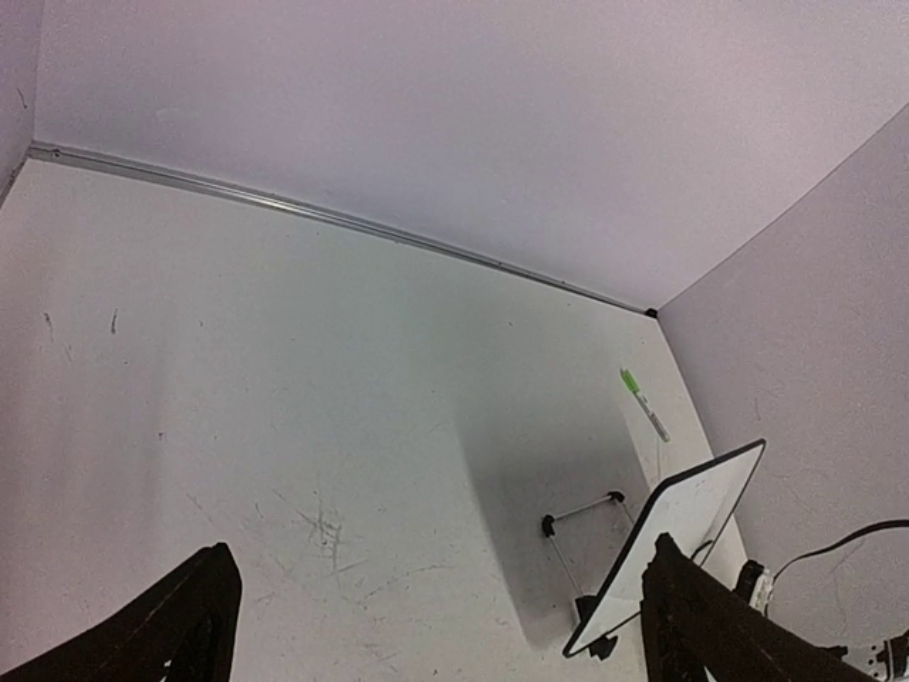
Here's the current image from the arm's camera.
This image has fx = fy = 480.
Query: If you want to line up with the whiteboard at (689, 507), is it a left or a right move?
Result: Easy: right.
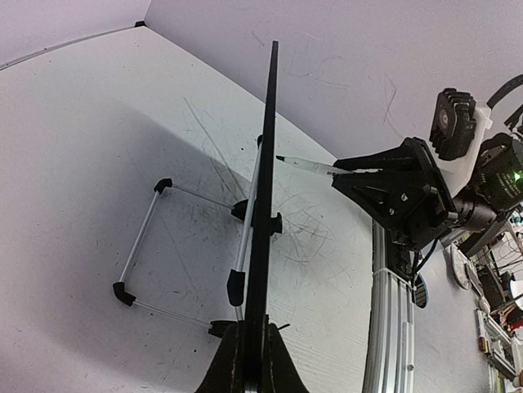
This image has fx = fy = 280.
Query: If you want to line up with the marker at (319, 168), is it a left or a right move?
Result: Easy: right.
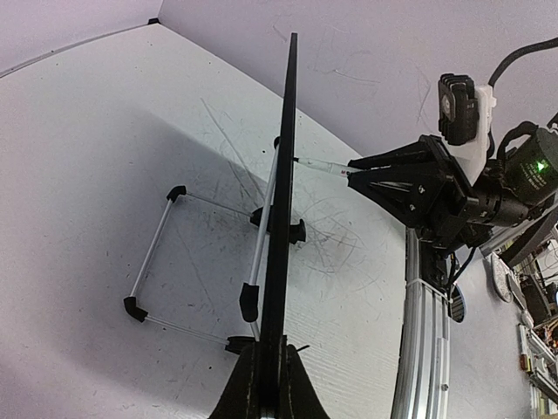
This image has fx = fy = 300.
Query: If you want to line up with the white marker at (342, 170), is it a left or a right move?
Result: Easy: right.
